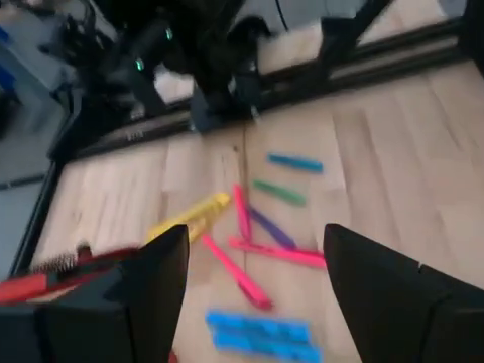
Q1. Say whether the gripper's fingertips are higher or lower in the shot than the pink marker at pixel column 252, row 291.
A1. In the shot, the gripper's fingertips appear higher than the pink marker at pixel column 252, row 291.

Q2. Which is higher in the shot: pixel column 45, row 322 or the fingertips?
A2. The fingertips are higher in the shot.

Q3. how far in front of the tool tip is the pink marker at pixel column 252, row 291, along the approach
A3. I'd say 22.0 centimeters.

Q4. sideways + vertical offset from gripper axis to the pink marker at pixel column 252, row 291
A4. Shift 1.6 centimeters to the right and 19.4 centimeters down.

